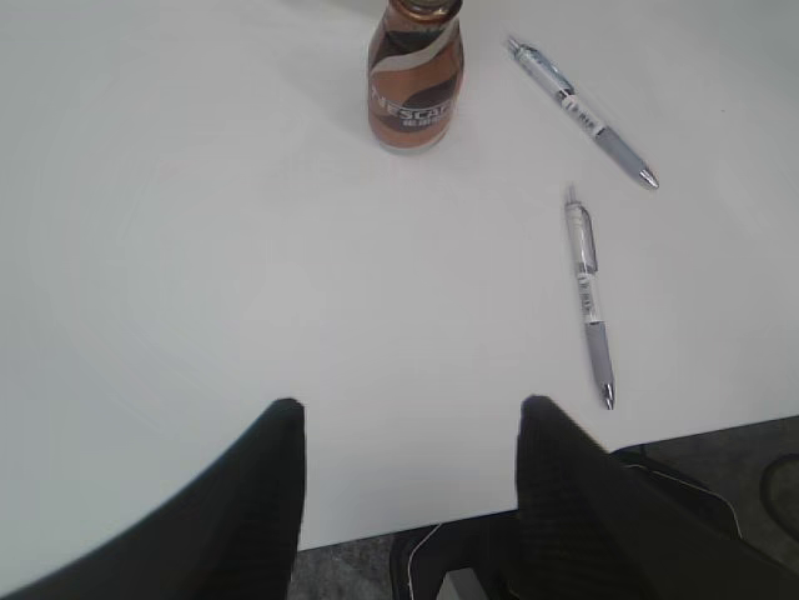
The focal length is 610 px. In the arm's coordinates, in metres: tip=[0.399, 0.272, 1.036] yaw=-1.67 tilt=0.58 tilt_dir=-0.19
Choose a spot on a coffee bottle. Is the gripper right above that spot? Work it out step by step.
Coffee bottle: at (417, 46)
Spot straight below the gripper: (377, 420)
Error right in the image ≈ 0.013 m
Error up in the image ≈ 0.188 m
Image right, in the arm's axes = (cos(yaw), sin(yaw)) = (cos(-1.67), sin(-1.67)) = (-0.099, -0.995)
Image up, in the arm's axes = (-sin(yaw), cos(yaw)) = (0.995, -0.099)
Move = error right × image right + error up × image up = 0.013 × (-0.099, -0.995) + 0.188 × (0.995, -0.099) = (0.186, -0.032) m
Goal = tip + move = (0.399, 0.272) + (0.186, -0.032) = (0.585, 0.240) m
Length of the move = √(0.186² + (-0.032)²) = 0.189 m
Lined up (within 0.02 m)? 0.189 ≥ 0.02, so no
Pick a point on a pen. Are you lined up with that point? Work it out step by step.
Pen: at (528, 56)
Spot straight below the gripper: (377, 420)
Error right in the image ≈ 0.103 m
Error up in the image ≈ 0.255 m
Image right, in the arm's axes = (cos(yaw), sin(yaw)) = (cos(-1.67), sin(-1.67)) = (-0.099, -0.995)
Image up, in the arm's axes = (-sin(yaw), cos(yaw)) = (0.995, -0.099)
Move = error right × image right + error up × image up = 0.103 × (-0.099, -0.995) + 0.255 × (0.995, -0.099) = (0.244, -0.128) m
Goal = tip + move = (0.399, 0.272) + (0.244, -0.128) = (0.643, 0.144) m
Length of the move = √(0.244² + (-0.128)²) = 0.276 m
Lined up (within 0.02 m)? 0.276 ≥ 0.02, so no
